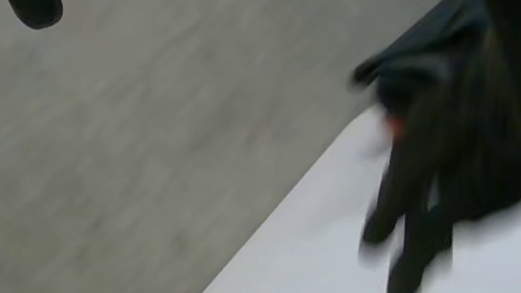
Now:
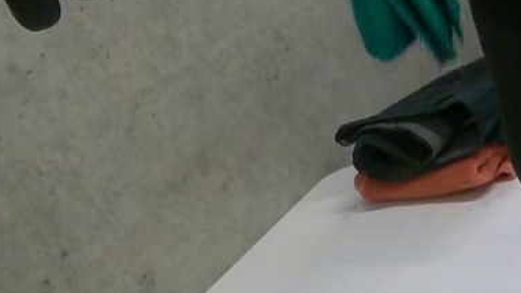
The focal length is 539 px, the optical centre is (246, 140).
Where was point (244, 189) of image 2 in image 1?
[270, 141]
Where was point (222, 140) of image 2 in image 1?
[242, 93]
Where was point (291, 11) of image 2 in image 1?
out of view
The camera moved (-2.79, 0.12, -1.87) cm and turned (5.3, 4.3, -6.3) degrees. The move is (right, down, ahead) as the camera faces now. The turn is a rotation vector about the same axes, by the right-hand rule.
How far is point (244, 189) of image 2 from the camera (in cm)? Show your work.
Match in image 1: (270, 141)
Lens distortion: small
With the camera's turn undone = (270, 141) rotated by (-5.3, -4.3, 6.3) degrees = (227, 191)
Disparity in x = 227 − 244 = -17 px
Pixels from centre = 227 − 246 = -19 px
Depth = (focal length × move right − pixels from centre × move ahead) / disparity = (539 × (-2.79) − (-19) × (-1.87)) / (-17) = (-1503.81 − 35.53) / (-17) = -1539.34 / (-17) = 90.5 cm
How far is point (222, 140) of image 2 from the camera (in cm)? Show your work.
Match in image 1: (242, 93)
Lens distortion: small
With the camera's turn undone = (242, 93) rotated by (-5.3, -4.3, 6.3) degrees = (204, 140)
Disparity in x = 204 − 222 = -18 px
Pixels from centre = 204 − 246 = -42 px
Depth = (focal length × move right − pixels from centre × move ahead) / disparity = (539 × (-2.79) − (-42) × (-1.87)) / (-18) = (-1503.81 − 78.54) / (-18) = -1582.35 / (-18) = 87.9 cm
